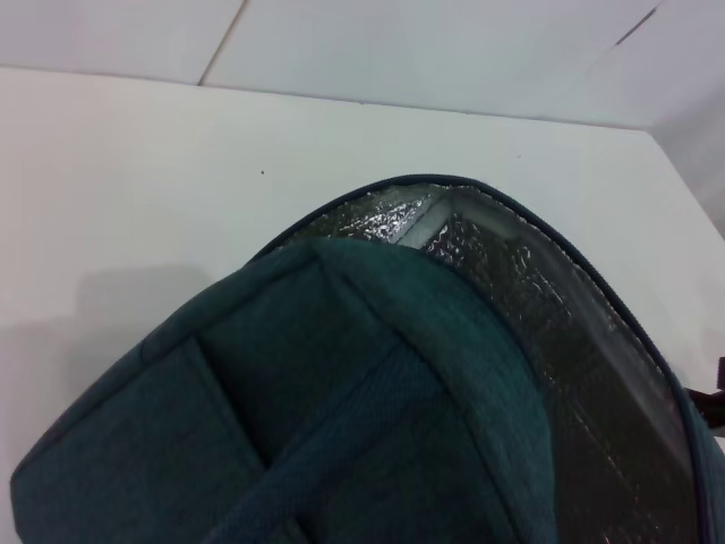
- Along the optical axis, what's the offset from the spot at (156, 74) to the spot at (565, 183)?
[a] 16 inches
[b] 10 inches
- b
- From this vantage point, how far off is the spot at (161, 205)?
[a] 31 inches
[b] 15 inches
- b
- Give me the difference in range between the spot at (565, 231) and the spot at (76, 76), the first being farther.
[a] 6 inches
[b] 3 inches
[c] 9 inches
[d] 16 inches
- c
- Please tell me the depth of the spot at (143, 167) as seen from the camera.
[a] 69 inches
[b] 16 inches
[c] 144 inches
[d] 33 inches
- b
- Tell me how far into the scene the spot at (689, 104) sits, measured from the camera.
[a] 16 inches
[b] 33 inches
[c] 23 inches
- b
